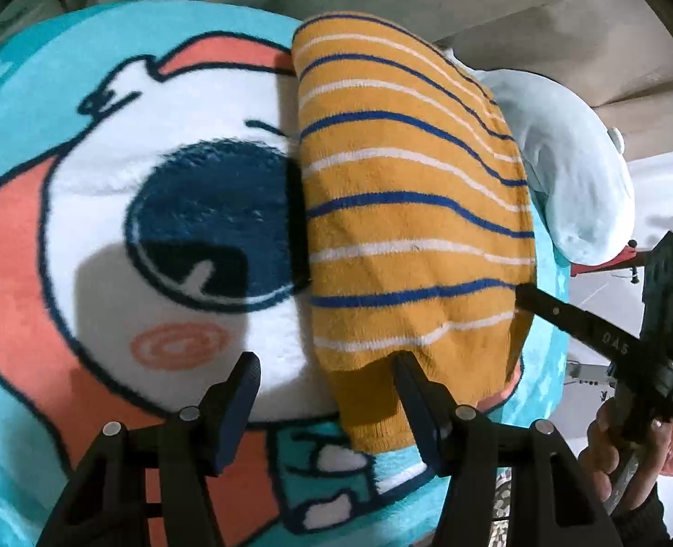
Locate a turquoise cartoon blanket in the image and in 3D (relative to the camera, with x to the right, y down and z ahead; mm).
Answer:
(99, 230), at (-104, -20, 90)

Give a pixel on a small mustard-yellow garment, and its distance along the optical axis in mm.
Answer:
(412,222), 118 mm

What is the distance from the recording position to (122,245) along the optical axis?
9.6 cm

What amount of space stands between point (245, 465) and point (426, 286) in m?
0.12

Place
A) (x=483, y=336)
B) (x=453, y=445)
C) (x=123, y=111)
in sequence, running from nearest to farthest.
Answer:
1. (x=453, y=445)
2. (x=123, y=111)
3. (x=483, y=336)

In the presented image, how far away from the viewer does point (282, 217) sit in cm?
13.5

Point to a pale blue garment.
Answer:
(572, 176)

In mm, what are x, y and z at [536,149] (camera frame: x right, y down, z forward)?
(256, -160, 267)

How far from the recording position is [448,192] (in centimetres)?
13.4

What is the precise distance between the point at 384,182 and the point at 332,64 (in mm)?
73

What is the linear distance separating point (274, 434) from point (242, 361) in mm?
53

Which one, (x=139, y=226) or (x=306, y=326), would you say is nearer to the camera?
(x=139, y=226)

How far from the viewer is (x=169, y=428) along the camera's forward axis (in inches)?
2.35

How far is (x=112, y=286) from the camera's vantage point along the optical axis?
91 millimetres

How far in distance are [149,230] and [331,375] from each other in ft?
0.34

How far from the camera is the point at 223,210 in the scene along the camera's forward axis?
12.1 cm

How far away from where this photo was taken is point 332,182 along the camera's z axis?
0.12 m

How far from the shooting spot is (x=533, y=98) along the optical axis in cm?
23.7

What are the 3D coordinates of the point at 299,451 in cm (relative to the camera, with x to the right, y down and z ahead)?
(-1.9, 9.4, 12.5)
